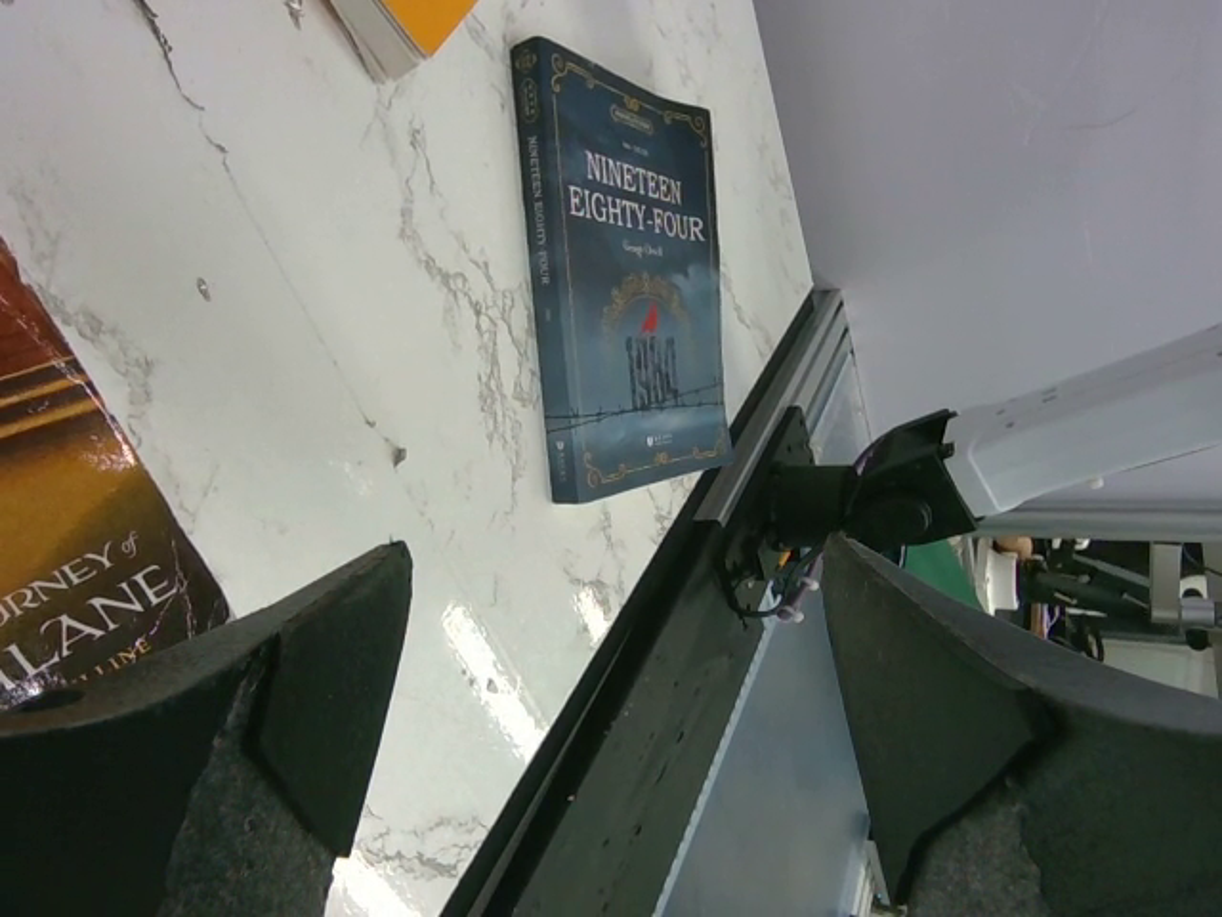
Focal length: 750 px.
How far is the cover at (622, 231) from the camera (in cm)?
37.8
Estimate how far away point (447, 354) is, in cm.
30.1
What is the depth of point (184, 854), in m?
0.073
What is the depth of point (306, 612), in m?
0.104
